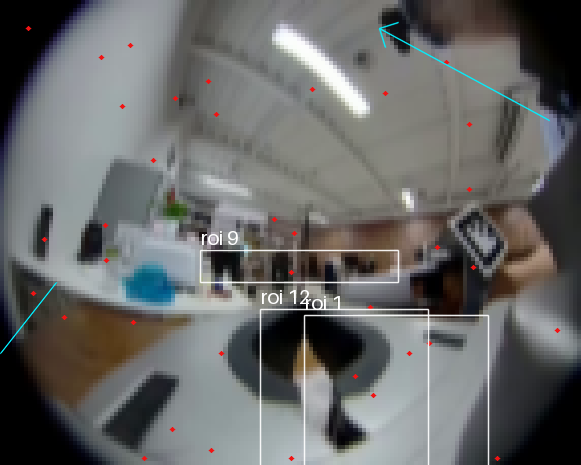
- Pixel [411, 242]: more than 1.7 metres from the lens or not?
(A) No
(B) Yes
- (B) Yes
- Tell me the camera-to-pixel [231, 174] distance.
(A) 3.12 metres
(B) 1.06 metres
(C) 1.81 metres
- (A) 3.12 metres
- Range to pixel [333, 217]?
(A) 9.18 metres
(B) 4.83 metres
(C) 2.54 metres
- (B) 4.83 metres
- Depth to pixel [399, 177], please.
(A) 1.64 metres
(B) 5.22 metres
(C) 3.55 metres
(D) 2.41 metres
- (D) 2.41 metres
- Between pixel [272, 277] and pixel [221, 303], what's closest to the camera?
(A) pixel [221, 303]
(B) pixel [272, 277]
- (A) pixel [221, 303]
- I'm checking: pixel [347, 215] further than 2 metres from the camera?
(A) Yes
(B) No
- (A) Yes
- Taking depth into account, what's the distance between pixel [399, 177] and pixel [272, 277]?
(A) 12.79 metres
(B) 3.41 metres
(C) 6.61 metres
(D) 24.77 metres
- (B) 3.41 metres
